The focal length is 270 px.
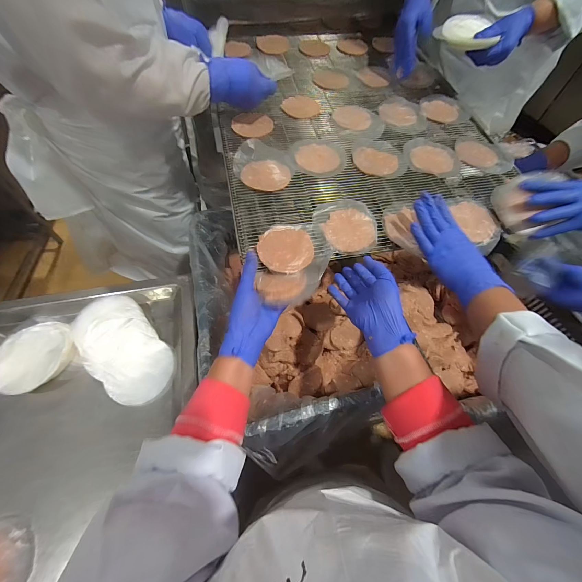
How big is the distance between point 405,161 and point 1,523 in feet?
2.937

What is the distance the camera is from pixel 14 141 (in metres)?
0.531

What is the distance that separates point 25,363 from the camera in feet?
1.571

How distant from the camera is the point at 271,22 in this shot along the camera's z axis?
0.760m

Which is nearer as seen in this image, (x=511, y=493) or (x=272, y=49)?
(x=511, y=493)

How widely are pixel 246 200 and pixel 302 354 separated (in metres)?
0.311

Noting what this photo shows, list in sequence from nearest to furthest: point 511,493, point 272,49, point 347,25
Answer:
point 511,493 < point 272,49 < point 347,25

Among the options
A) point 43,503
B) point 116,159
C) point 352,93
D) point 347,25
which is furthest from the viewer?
point 347,25

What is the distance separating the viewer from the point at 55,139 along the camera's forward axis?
1.758 feet

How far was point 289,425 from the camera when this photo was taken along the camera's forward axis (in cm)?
40.9

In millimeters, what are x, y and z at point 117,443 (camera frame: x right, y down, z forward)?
(-294, 260, 453)

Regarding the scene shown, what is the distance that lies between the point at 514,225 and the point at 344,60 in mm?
660

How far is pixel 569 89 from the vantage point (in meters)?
1.830

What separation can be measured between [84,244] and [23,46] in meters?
0.617

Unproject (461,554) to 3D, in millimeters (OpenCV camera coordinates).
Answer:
(123, 190, 192)

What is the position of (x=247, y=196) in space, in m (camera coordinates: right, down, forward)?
(-0.079, -0.171, 0.483)

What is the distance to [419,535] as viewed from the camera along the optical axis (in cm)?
20.3

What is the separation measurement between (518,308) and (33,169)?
881mm

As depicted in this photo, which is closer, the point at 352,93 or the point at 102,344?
the point at 102,344

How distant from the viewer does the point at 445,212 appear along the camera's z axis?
427mm

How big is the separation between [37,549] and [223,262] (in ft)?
1.759

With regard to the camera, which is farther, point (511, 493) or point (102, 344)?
point (102, 344)

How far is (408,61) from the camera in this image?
2.104 feet
